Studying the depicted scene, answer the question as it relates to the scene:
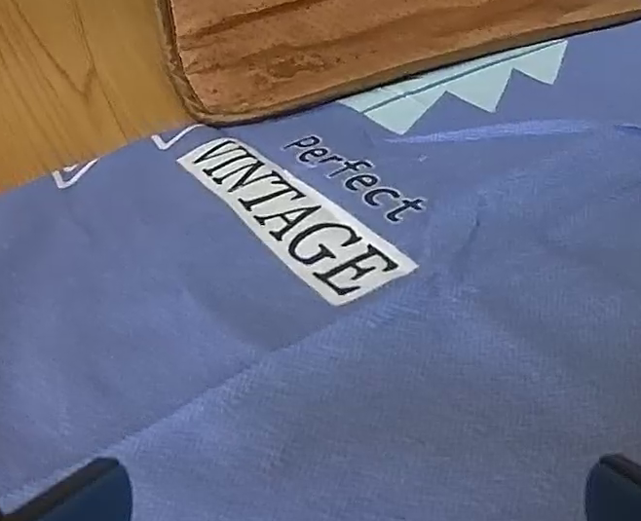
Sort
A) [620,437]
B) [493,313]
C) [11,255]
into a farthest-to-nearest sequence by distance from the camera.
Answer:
[11,255]
[493,313]
[620,437]

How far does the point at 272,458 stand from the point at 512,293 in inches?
3.74

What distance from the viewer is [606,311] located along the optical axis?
21.5 centimetres

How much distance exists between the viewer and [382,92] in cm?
39.3

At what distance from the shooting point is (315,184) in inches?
12.21

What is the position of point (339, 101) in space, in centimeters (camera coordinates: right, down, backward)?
(1.0, -8.7, -39.1)

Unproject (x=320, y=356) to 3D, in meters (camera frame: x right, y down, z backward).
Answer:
(0.000, 0.029, -0.217)

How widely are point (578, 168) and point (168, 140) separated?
21.7 cm

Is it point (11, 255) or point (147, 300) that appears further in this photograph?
point (11, 255)

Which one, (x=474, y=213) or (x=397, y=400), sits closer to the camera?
(x=397, y=400)

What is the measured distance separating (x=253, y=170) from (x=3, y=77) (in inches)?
7.38

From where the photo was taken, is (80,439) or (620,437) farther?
(80,439)

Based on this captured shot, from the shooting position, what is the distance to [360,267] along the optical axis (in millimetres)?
256

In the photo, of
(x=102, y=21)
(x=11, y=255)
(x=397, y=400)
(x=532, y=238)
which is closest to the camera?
(x=397, y=400)

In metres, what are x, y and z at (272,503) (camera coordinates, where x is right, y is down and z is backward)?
(-0.013, 0.061, -0.175)

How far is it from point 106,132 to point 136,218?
12.3cm

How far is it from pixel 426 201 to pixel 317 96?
133 millimetres

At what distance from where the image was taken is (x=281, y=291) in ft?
0.821

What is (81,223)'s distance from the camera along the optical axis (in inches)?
12.67

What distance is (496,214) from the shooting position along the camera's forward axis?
26.7 centimetres

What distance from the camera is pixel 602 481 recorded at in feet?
0.393

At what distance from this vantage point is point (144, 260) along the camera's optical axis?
28.4 centimetres

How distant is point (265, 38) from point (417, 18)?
10.7 centimetres
